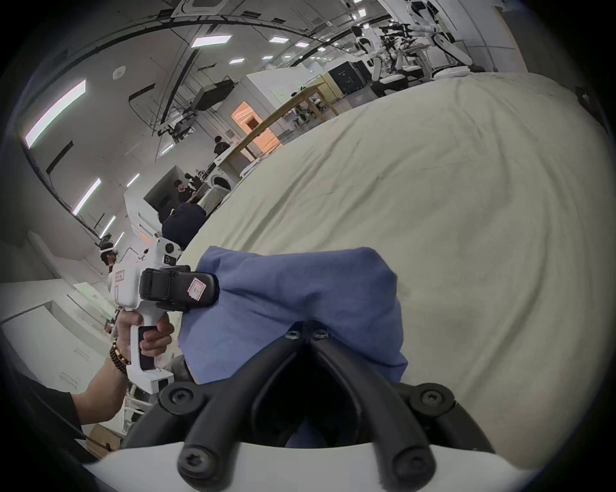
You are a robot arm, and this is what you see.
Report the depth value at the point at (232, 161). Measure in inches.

~95.1 in

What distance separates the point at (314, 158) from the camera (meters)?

~0.449 m

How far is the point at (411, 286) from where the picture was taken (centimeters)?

~11.7 cm

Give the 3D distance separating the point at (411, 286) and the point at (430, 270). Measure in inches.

~0.8 in

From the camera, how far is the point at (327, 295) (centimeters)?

~11.1 cm

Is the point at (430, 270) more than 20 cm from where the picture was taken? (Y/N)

N

